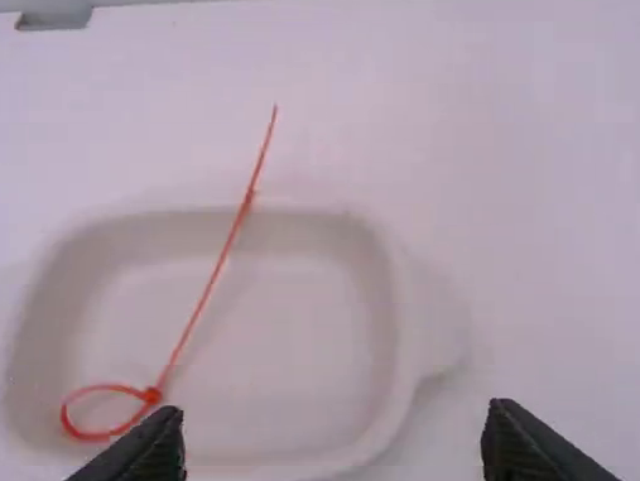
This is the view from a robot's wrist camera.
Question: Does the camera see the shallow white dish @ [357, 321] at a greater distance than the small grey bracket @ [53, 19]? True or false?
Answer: false

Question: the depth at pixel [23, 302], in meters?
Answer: 0.243 m

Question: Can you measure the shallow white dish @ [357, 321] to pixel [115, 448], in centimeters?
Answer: 20.0 cm

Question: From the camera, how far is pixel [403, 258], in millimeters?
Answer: 246 mm

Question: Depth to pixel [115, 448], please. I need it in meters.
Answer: 0.074 m

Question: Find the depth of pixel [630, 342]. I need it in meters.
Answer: 0.254 m

